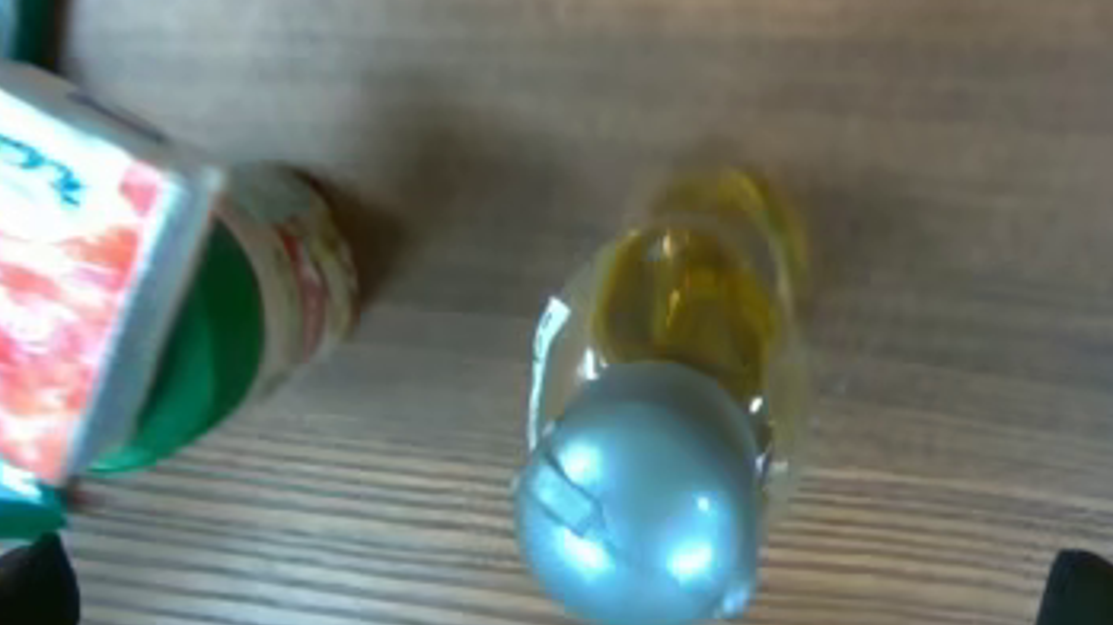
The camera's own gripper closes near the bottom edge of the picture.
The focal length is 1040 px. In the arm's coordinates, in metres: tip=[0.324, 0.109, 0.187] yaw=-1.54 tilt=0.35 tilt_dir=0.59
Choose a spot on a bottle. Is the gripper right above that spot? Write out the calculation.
Bottle: at (668, 393)
Going straight down, the gripper lands at: (606, 469)
Error right in the picture ≈ 0.006 m
Error up in the picture ≈ 0.008 m
Picture right, in the arm's axes = (cos(yaw), sin(yaw)) = (cos(-1.54), sin(-1.54)) = (0.031, -1.000)
Picture up, in the arm's axes = (-sin(yaw), cos(yaw)) = (1.000, 0.031)
Move = error right × picture right + error up × picture up = 0.006 × (0.031, -1.000) + 0.008 × (1.000, 0.031) = (0.008, -0.006) m
Target = tip + move = (0.324, 0.109) + (0.008, -0.006) = (0.332, 0.103) m
Distance to move = √(0.008² + (-0.006)²) = 0.010 m
Lined up (within 0.02 m)? 0.010 < 0.02, so yes
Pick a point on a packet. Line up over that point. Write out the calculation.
Packet: at (58, 221)
Going straight down, the gripper lands at: (606, 469)
Error right in the picture ≈ -0.116 m
Error up in the picture ≈ 0.021 m
Picture right, in the arm's axes = (cos(yaw), sin(yaw)) = (cos(-1.54), sin(-1.54)) = (0.031, -1.000)
Picture up, in the arm's axes = (-sin(yaw), cos(yaw)) = (1.000, 0.031)
Move = error right × picture right + error up × picture up = -0.116 × (0.031, -1.000) + 0.021 × (1.000, 0.031) = (0.017, 0.117) m
Target = tip + move = (0.324, 0.109) + (0.017, 0.117) = (0.341, 0.226) m
Distance to move = √(0.017² + 0.117²) = 0.118 m
Lined up before the move (within 0.02 m)? 0.118 ≥ 0.02, so no
